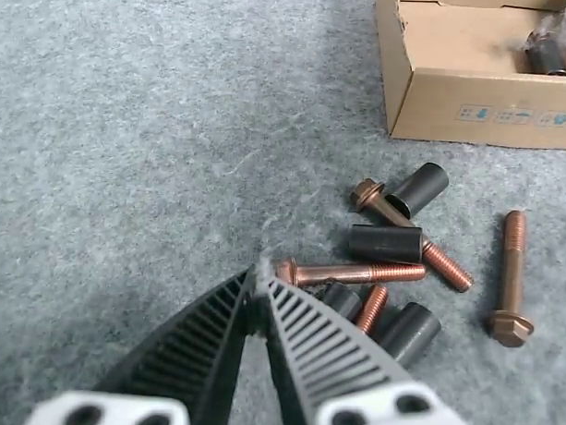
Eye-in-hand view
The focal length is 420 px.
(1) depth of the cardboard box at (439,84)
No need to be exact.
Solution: I'd say 22cm.
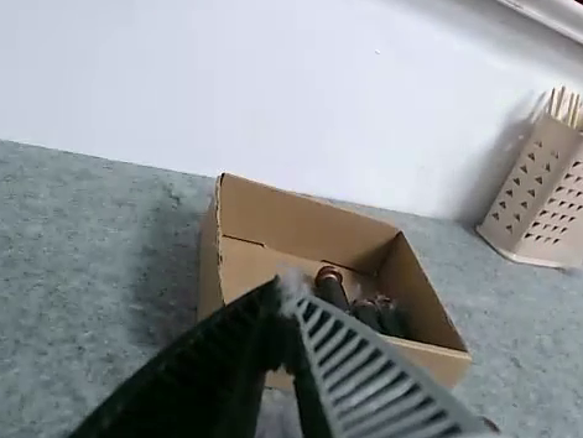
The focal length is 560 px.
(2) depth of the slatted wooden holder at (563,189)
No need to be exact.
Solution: I'd say 59cm.
